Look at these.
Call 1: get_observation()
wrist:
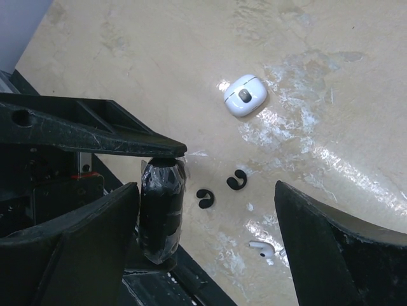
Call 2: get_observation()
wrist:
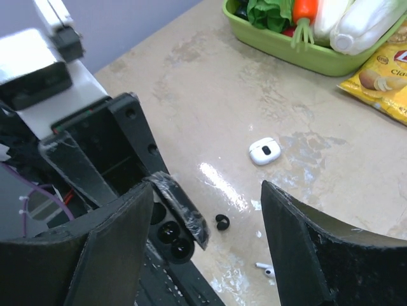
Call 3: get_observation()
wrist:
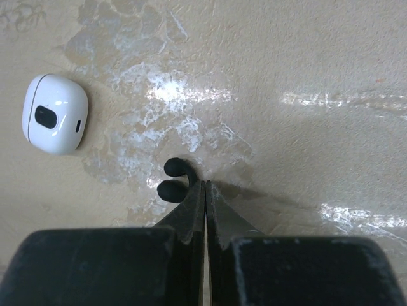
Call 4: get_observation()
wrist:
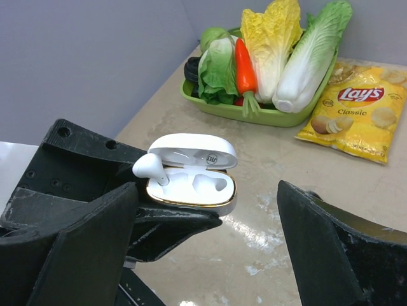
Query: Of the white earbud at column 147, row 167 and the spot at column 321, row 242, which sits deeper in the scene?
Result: the white earbud at column 147, row 167
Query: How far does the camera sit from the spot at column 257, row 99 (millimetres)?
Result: approx. 539 mm
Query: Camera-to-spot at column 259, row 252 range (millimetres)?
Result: approx. 453 mm
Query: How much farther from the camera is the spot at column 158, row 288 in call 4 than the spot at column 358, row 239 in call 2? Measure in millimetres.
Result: 417 mm
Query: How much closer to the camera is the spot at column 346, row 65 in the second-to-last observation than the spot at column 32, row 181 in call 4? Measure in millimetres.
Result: 36 mm
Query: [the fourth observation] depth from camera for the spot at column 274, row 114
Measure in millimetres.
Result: approx. 521 mm
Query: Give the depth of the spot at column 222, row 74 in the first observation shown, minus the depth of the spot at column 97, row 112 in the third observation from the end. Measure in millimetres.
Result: 176 mm
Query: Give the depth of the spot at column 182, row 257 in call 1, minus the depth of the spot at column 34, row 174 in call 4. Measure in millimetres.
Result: 193 mm
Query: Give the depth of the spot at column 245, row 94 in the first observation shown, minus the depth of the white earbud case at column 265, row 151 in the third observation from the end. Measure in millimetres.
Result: -121 mm
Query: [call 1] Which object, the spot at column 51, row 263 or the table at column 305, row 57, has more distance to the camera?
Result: the table at column 305, row 57
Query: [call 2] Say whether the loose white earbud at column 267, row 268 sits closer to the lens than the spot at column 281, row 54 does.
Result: yes
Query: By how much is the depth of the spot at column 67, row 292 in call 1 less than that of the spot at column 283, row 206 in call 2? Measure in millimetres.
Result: 28 mm
